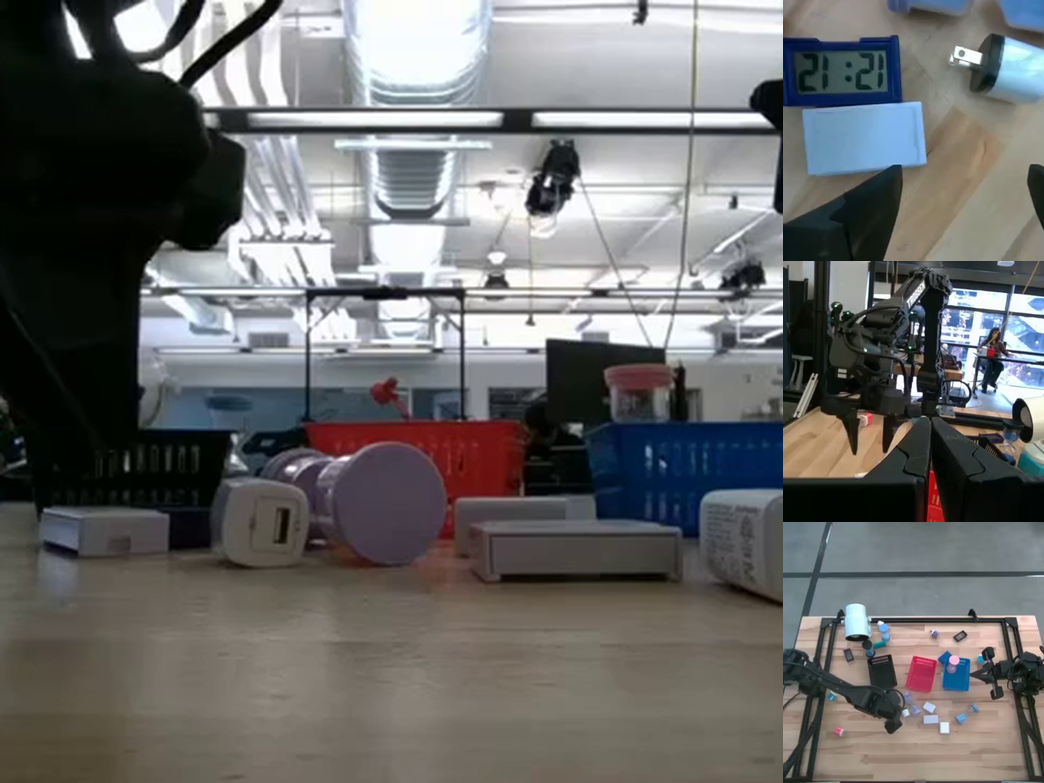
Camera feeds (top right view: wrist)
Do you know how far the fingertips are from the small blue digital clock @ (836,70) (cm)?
8.3 cm

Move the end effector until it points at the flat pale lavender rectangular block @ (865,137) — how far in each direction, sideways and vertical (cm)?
left by 5.1 cm / up by 1.2 cm

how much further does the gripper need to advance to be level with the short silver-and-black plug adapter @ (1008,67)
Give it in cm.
2.2 cm

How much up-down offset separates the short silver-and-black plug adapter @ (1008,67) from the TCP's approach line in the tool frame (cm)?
up by 4.6 cm

